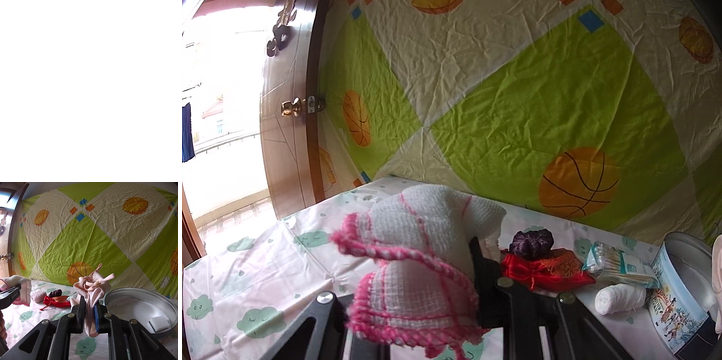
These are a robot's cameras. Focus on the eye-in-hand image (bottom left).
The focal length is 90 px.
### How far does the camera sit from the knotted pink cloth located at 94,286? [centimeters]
The camera is 11.1 cm from the knotted pink cloth located at 94,286.

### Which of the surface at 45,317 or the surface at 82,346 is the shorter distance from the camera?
The surface at 82,346 is in front.

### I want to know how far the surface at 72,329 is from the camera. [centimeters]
Its depth is about 6.3 cm.

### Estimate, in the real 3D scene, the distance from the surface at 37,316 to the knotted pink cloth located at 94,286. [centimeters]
24.2 cm or so.

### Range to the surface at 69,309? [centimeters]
About 28.1 cm from the camera.

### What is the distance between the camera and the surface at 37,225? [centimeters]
43.5 cm, roughly.

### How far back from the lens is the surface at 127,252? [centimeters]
Around 34.1 cm.

